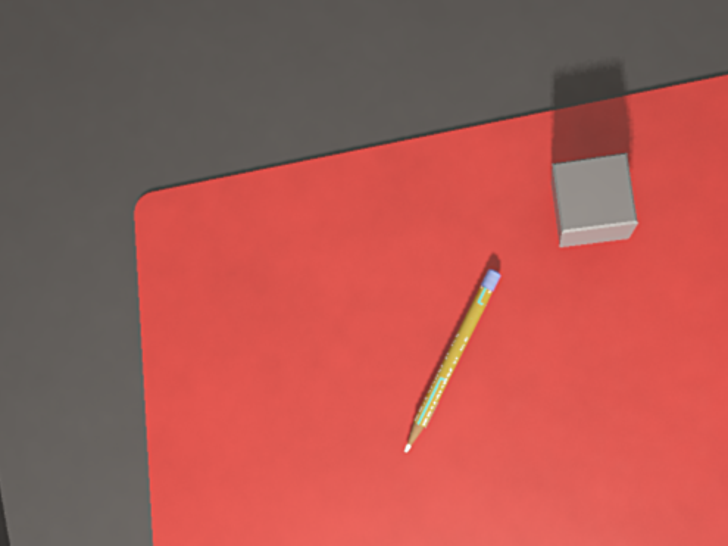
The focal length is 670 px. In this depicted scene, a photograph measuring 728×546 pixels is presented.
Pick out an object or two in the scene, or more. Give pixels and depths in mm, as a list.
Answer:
- block (593, 200): 337 mm
- pen (453, 355): 371 mm

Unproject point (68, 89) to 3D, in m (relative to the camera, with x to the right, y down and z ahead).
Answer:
(-0.205, -0.128, 0.479)

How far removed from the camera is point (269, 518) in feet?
1.278

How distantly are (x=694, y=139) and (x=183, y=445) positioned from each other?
0.348 meters

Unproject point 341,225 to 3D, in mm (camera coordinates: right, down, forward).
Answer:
(-13, -29, 409)

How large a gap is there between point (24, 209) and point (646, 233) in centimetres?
40.3

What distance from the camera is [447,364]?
37.1 cm

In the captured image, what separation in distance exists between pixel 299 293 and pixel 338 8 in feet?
0.618

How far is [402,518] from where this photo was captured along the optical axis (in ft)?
1.216

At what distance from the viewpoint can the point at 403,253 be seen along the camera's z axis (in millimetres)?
396

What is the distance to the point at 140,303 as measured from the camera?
1.425 ft

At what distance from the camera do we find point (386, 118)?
41.6 cm

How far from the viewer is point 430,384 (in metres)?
0.379

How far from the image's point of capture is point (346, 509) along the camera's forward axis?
1.244ft

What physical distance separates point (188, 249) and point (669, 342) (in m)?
0.292
